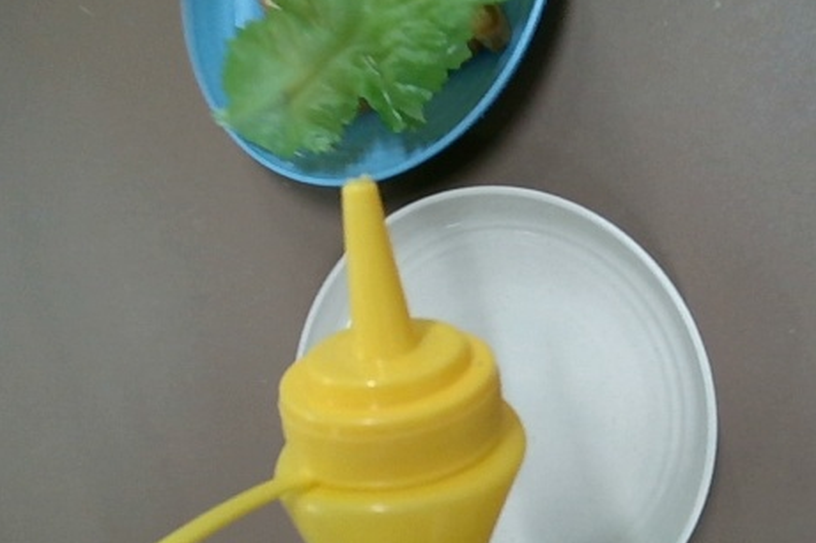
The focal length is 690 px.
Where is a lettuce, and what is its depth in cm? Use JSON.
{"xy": [369, 23], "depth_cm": 30.6}
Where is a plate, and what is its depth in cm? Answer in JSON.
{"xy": [593, 338], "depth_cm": 30.2}
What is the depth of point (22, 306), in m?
0.478
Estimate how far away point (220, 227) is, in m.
0.398
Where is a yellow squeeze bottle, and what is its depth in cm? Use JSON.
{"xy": [404, 439], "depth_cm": 10.1}
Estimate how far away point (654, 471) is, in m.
0.290
